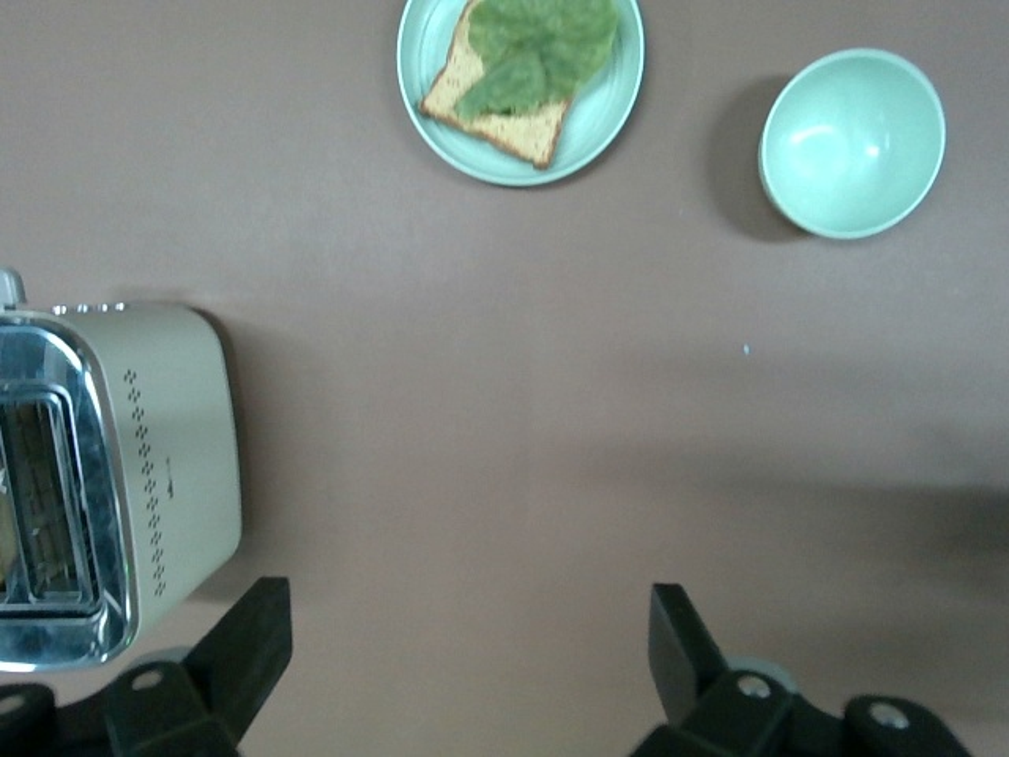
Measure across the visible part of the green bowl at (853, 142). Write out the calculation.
Actual size ≈ 13.7 cm
Edges: (790, 81), (915, 206)
Apparent size = √((915 - 790)² + (206 - 81)²) = 177 px
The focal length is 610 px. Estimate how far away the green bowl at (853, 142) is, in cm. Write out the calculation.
Depth = focal length × actual size / apparent size = 610 × 13.7 / 177 = 47.2 cm
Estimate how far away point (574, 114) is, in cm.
50.8
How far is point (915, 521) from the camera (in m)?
0.558
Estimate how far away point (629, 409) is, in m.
0.555
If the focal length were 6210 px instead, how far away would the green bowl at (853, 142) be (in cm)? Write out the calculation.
Depth = focal length × actual size / apparent size = 6210 × 13.7 / 177 = 480.7 cm
